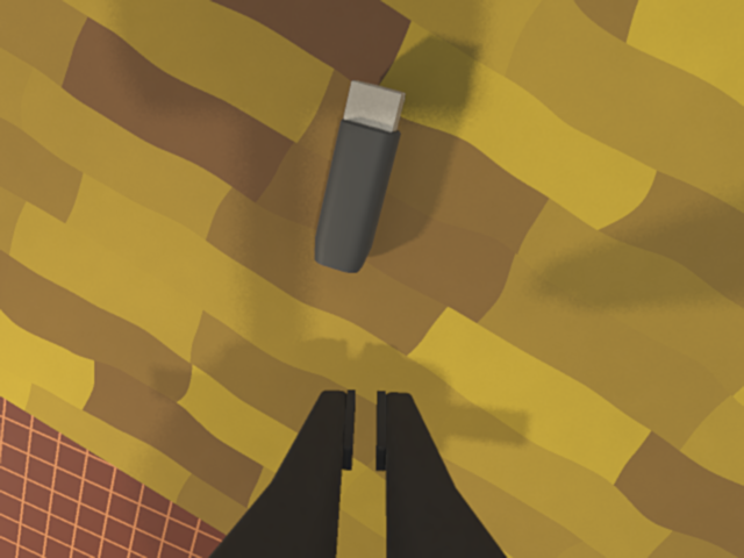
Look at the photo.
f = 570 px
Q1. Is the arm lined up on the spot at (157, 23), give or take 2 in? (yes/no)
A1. No

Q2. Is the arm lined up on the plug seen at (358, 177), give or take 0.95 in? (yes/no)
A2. No

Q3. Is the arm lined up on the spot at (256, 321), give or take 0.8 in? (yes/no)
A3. No

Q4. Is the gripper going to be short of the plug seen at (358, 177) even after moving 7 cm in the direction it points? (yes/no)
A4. No

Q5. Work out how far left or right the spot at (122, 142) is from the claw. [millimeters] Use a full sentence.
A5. The sideways correction needed to align the end effector with the spot at (122, 142) is 71 mm left.

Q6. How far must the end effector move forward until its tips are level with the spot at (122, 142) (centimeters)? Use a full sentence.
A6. Along where the gripper points, the separation between its tips and the spot at (122, 142) is 5.6 cm.

